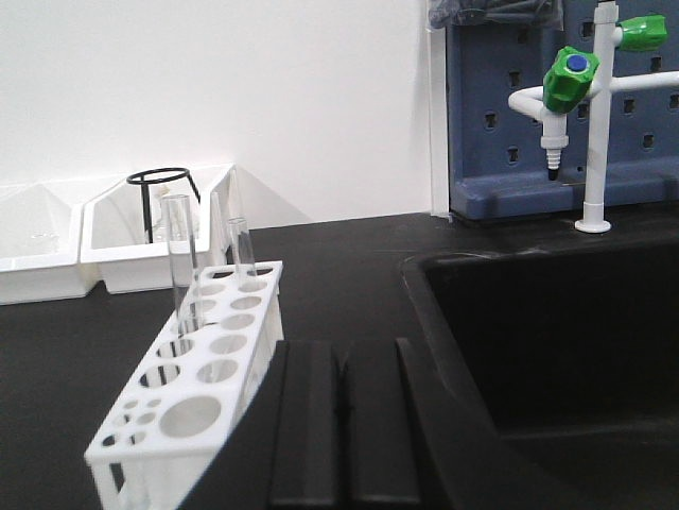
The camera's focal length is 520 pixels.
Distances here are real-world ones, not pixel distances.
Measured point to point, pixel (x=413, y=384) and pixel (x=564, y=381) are 699 millimetres apart.
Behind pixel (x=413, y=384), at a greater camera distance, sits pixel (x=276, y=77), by 691 millimetres.
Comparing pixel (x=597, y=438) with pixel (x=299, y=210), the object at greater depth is pixel (x=299, y=210).
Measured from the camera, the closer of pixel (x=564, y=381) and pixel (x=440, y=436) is pixel (x=440, y=436).
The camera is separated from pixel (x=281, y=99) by 799 millimetres.
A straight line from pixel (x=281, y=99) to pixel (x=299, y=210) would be 177 millimetres long.
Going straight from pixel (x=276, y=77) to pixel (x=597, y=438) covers 671 millimetres.
